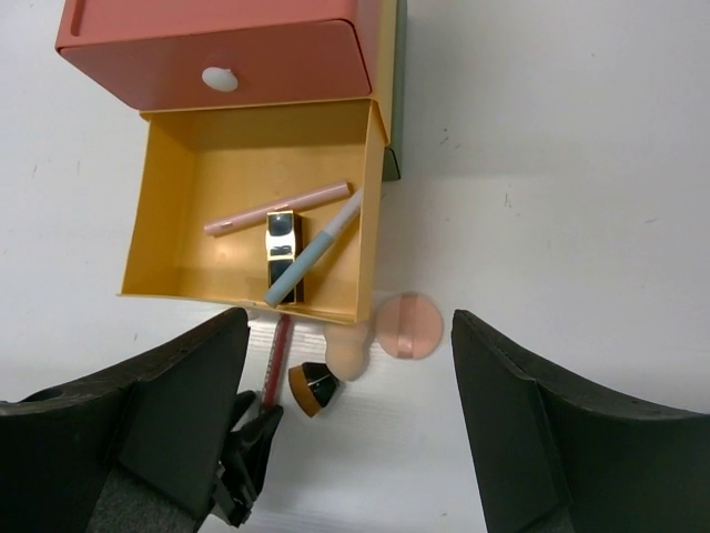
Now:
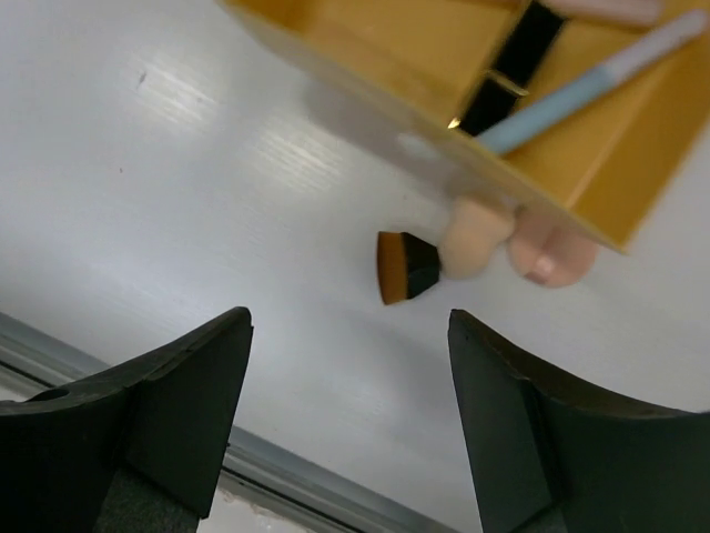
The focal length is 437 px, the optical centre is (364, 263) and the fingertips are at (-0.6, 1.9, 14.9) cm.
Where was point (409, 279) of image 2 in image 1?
[315, 393]
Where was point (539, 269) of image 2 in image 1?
[403, 347]
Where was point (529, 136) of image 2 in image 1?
[289, 285]
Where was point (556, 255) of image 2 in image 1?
[408, 334]
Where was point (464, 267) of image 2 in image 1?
[345, 368]
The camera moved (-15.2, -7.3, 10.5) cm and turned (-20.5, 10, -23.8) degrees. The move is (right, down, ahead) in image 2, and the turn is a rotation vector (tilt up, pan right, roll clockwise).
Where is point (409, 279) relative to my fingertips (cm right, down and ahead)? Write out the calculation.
In image 1: (315, 393)
Lens distortion: small
With the camera's turn undone = (315, 393) rotated by (20.5, -10, 23.8) degrees = (222, 192)
Disparity in x = 222 - 409 = -187 px
Pixels from centre = 222 - 364 = -142 px
Depth = (focal length * move right - pixels from centre * move ahead) / disparity = (437 * (-15.2) - (-142) * 10.5) / (-187) = (-6642.4 - (-1491)) / (-187) = -5151.4 / (-187) = 27.5 cm
Right of the camera = (x - centre x) * depth / focal length = (409 - 364) * 27.5 / 437 = 2.8 cm
Down from the camera = (y - centre y) * depth / focal length = (279 - 263) * 27.5 / 437 = 1.0 cm
From the fingertips = (right, down, depth) - fingertips = (2.8, 1.0, 27.5) - (-0.6, 1.9, 14.9) = (3.4, -0.9, 12.6) cm
If I closed now, would that point be between the fingertips? no
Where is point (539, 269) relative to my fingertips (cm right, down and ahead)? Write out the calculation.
In image 1: (403, 347)
Lens distortion: small
With the camera's turn undone = (403, 347) rotated by (20.5, -10, 23.8) degrees = (323, 186)
Disparity in x = 323 - 539 = -216 px
Pixels from centre = 323 - 364 = -41 px
Depth = (focal length * move right - pixels from centre * move ahead) / disparity = (437 * (-15.2) - (-41) * 10.5) / (-216) = (-6642.4 - (-430.5)) / (-216) = -6211.9 / (-216) = 28.8 cm
Right of the camera = (x - centre x) * depth / focal length = (539 - 364) * 28.8 / 437 = 11.5 cm
Down from the camera = (y - centre y) * depth / focal length = (269 - 263) * 28.8 / 437 = 0.4 cm
From the fingertips = (right, down, depth) - fingertips = (11.5, 0.4, 28.8) - (-0.6, 1.9, 14.9) = (12.1, -1.5, 13.9) cm
If I closed now, would that point be between the fingertips? no
